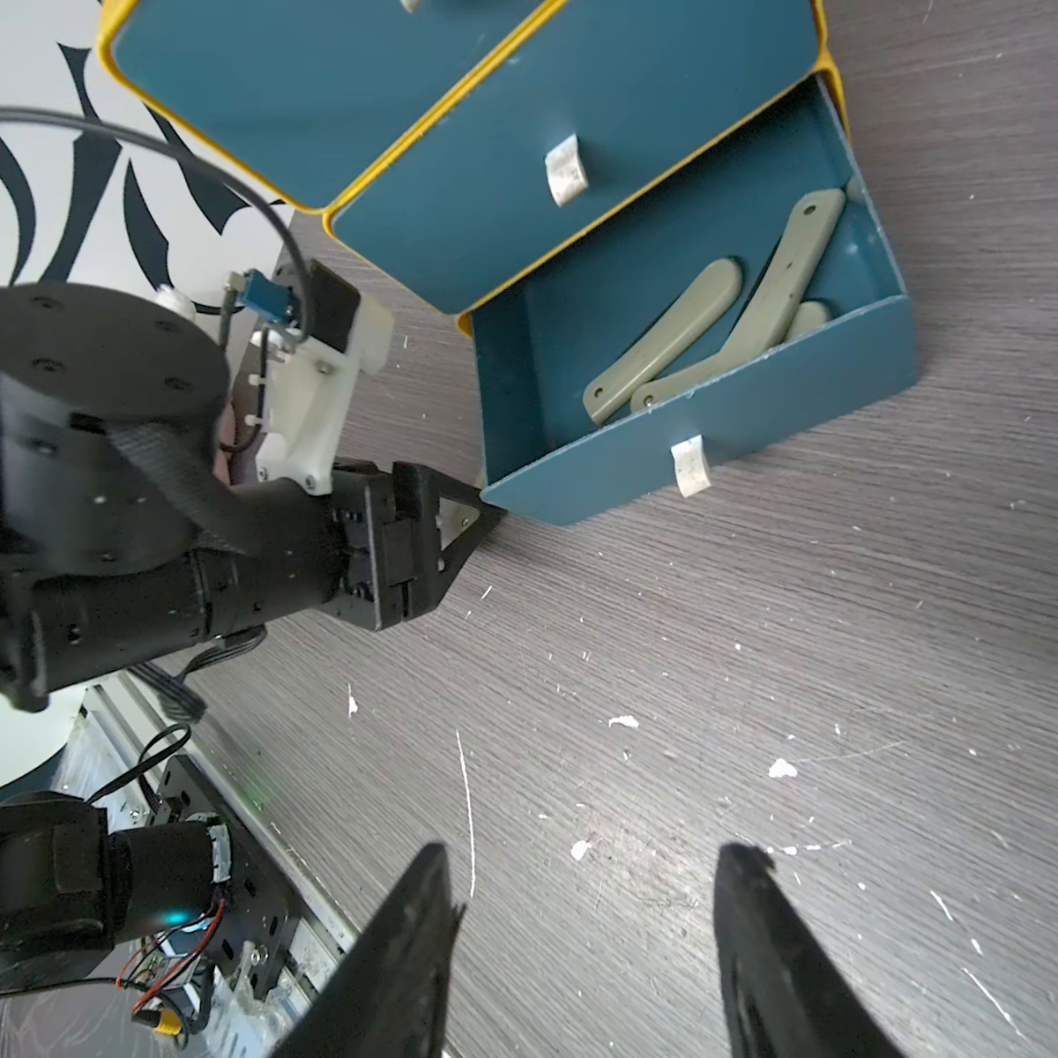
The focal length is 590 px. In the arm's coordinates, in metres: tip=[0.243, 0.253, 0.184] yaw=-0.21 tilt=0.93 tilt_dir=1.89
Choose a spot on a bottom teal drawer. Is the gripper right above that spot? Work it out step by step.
Bottom teal drawer: at (566, 321)
Where the gripper would land: (844, 791)
Gap right in the picture ≈ -0.126 m
Gap up in the picture ≈ 0.236 m
Picture right, in the arm's axes = (cos(yaw), sin(yaw)) = (cos(-0.21), sin(-0.21)) = (0.978, -0.208)
Picture up, in the arm's axes = (-sin(yaw), cos(yaw)) = (0.208, 0.978)
Move = gap right · picture right + gap up · picture up = -0.126 · (0.978, -0.208) + 0.236 · (0.208, 0.978) = (-0.074, 0.257) m
Target = tip + move = (0.243, 0.253) + (-0.074, 0.257) = (0.169, 0.510) m
Length of the move = √((-0.074)² + 0.257²) = 0.267 m
Lined up (within 0.02 m)? 0.267 ≥ 0.02, so no
